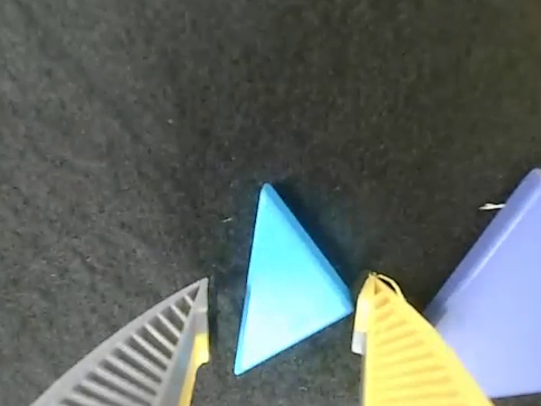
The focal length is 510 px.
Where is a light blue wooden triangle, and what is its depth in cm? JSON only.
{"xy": [285, 281], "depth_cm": 11.0}
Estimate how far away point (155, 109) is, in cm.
10.9
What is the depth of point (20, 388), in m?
0.14
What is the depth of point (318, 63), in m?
0.10
